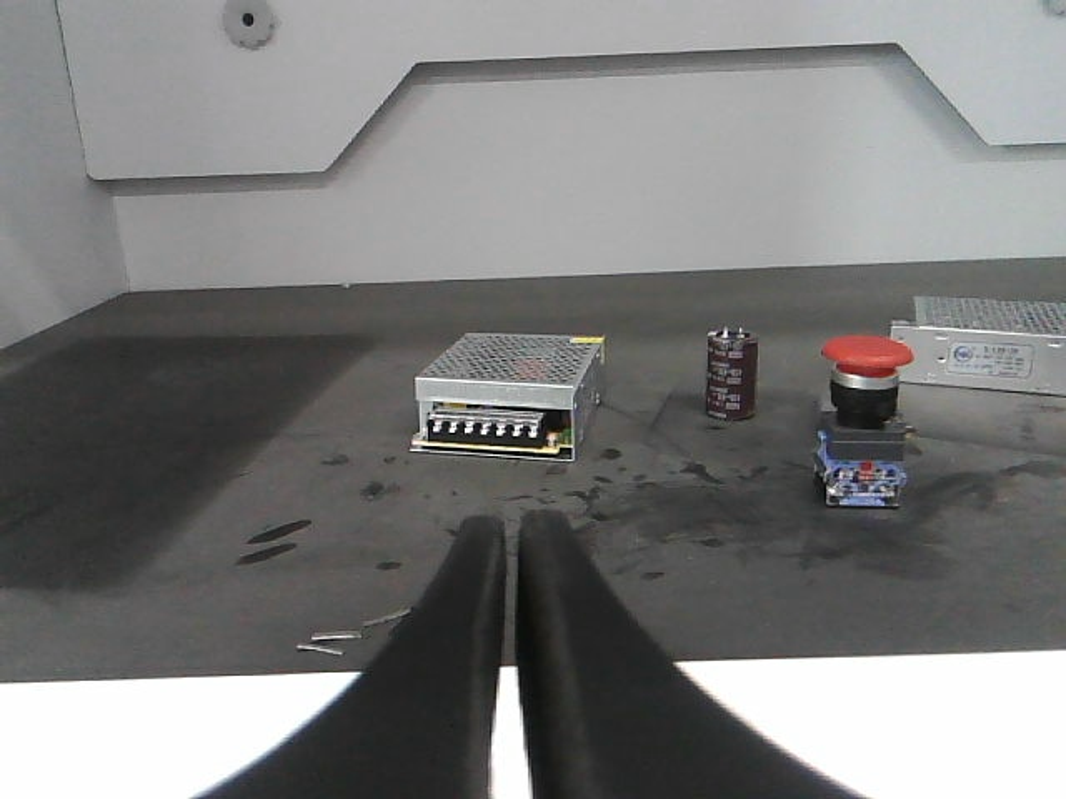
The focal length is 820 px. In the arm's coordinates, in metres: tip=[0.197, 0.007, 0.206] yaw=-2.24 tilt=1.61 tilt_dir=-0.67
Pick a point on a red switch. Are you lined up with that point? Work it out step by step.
Red switch: pixel (865, 421)
Where the gripper would land if it went straight down: below the picture
Gap right in the picture ≈ 0.167 m
Gap up in the picture ≈ 0.248 m
Picture right, in the arm's axes = (cos(yaw), sin(yaw)) = (cos(-2.24), sin(-2.24)) = (-0.620, -0.784)
Picture up, in the arm's axes = (-sin(yaw), cos(yaw)) = (0.784, -0.620)
Move = gap right × picture right + gap up × picture up = 0.167 × (-0.620, -0.784) + 0.248 × (0.784, -0.620) = (0.091, -0.285) m
New position = tip + move = (0.197, 0.007) + (0.091, -0.285) = (0.288, -0.278) m
Distance to move = √(0.091² + (-0.285)²) = 0.299 m
Lined up (within 0.02 m)? 0.299 ≥ 0.02, so no
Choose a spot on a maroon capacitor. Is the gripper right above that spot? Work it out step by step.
Maroon capacitor: pixel (732, 372)
Where the gripper would land if it went straight down: below the picture
Gap right in the picture ≈ 0.137 m
Gap up in the picture ≈ 0.365 m
Picture right, in the arm's axes = (cos(yaw), sin(yaw)) = (cos(-2.24), sin(-2.24)) = (-0.620, -0.784)
Picture up, in the arm's axes = (-sin(yaw), cos(yaw)) = (0.784, -0.620)
Move = gap right × picture right + gap up × picture up = 0.137 × (-0.620, -0.784) + 0.365 × (0.784, -0.620) = (0.201, -0.334) m
New position = tip + move = (0.197, 0.007) + (0.201, -0.334) = (0.398, -0.327) m
Distance to move = √(0.201² + (-0.334)²) = 0.390 m
Lined up (within 0.02 m)? 0.390 ≥ 0.02, so no
